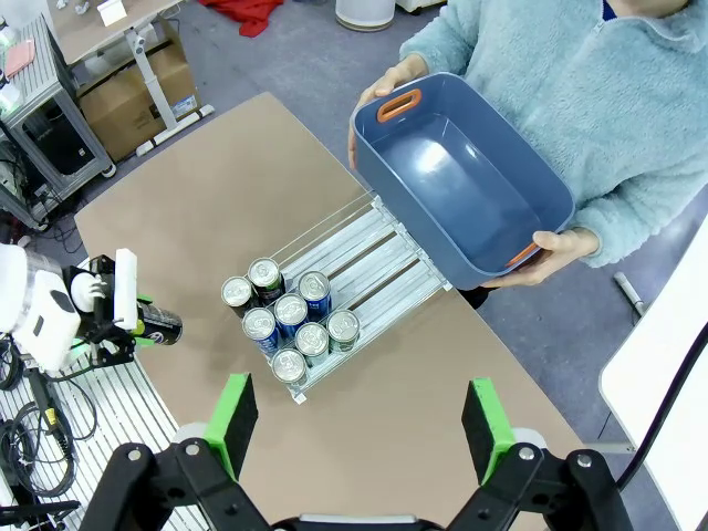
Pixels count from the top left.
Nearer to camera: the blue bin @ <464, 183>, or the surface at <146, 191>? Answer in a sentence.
It's the blue bin @ <464, 183>.

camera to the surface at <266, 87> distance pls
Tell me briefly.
208.4cm.

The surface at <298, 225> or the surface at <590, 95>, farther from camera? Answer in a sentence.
The surface at <298, 225> is farther.

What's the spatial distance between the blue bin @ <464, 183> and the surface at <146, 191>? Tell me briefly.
Approximately 70.0cm.

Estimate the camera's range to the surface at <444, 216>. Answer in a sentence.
Its depth is about 60.9cm.

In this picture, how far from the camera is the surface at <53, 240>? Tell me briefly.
167.6cm or so.

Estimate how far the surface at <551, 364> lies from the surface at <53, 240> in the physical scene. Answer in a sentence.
They're about 257.8cm apart.

